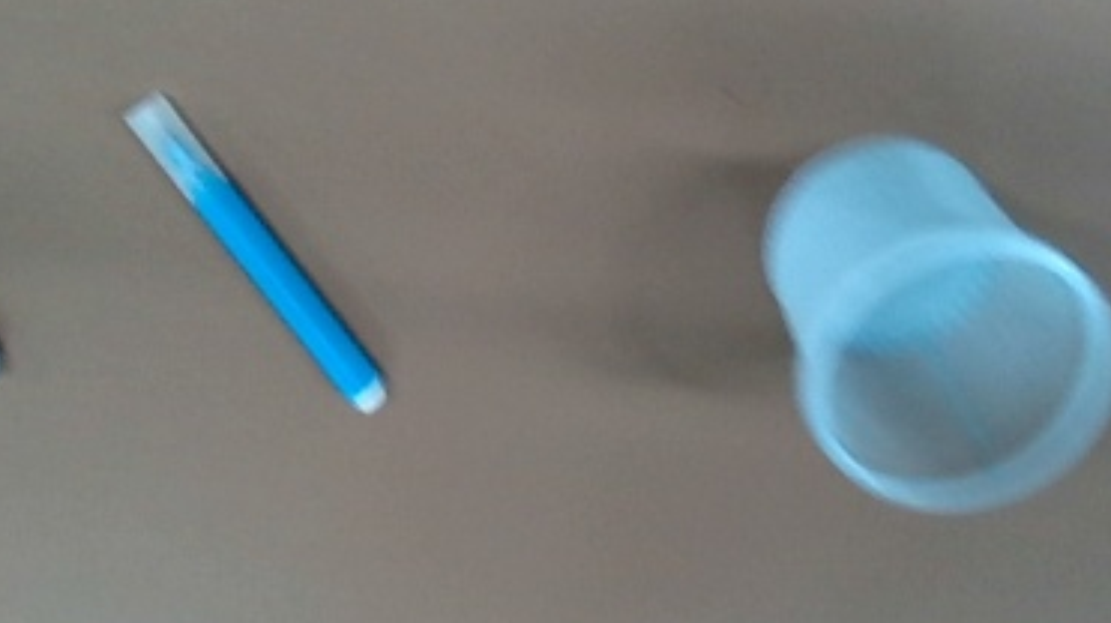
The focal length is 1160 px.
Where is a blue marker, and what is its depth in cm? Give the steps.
Position in the image: (154, 121)
Opposite edges: (140, 104), (381, 406)
Size in pixels = √((381 − 140)² + (406 − 104)²) = 386 px
True size ≈ 13.7 cm
Distance = focal length × true size ÷ size in pixels = 1160 × 13.7 ÷ 386 = 41.2 cm
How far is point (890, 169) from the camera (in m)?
0.39
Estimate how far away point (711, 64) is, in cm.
38.9
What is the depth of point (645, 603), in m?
0.50
